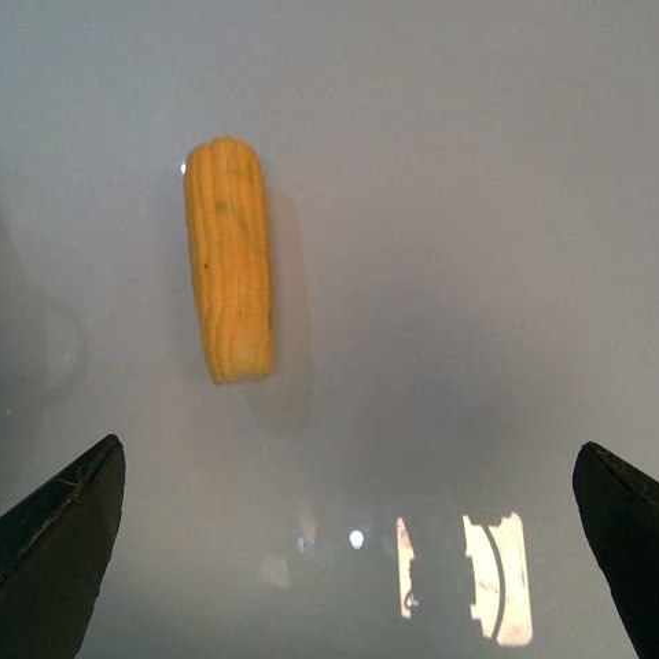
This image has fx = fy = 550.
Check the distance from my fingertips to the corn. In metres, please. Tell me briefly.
Distance from the fingertips to the corn: 0.228 meters.

